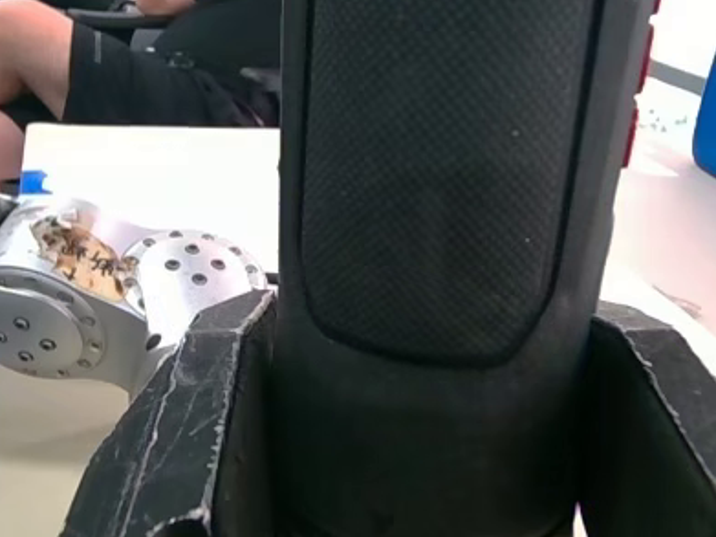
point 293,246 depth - 70 millimetres
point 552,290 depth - 67 millimetres
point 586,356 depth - 77 millimetres
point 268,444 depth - 82 millimetres
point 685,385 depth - 67 millimetres
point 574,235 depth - 65 millimetres
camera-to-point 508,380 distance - 69 millimetres
